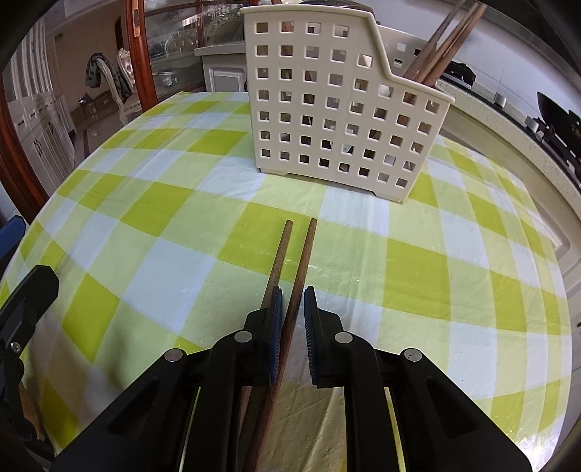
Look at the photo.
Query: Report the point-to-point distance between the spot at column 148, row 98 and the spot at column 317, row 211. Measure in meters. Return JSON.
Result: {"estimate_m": 1.088}
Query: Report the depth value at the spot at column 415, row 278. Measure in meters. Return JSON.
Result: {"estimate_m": 0.142}
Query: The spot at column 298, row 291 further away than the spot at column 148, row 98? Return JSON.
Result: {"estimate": false}
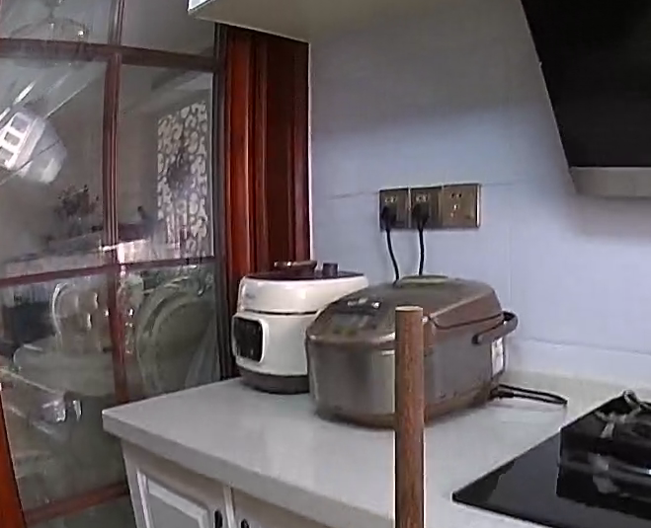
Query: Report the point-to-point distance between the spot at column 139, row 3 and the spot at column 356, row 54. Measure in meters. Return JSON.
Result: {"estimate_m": 0.540}
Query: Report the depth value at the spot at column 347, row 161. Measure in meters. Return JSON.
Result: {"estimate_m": 1.452}
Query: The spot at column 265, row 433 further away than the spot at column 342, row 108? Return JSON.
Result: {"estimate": false}
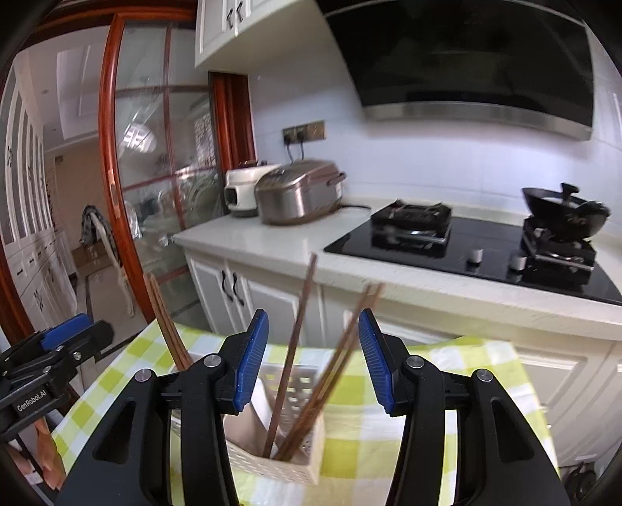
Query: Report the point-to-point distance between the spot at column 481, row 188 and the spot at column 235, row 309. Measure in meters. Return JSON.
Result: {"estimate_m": 1.047}
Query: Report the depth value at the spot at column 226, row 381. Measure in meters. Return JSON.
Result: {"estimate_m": 0.069}
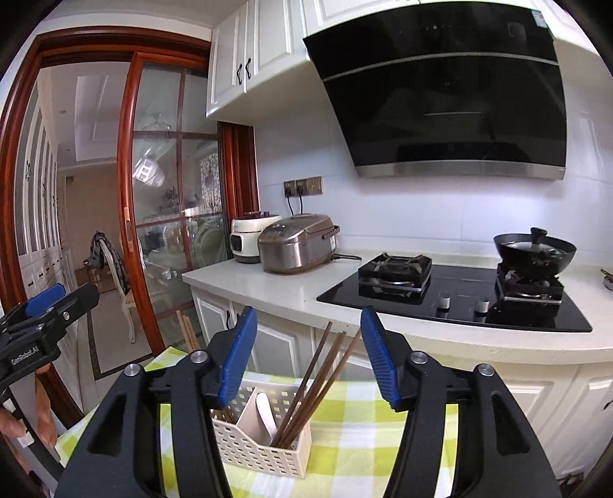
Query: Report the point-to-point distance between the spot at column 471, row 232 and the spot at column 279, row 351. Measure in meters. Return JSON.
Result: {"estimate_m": 0.871}
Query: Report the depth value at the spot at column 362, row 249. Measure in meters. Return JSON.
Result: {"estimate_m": 1.114}
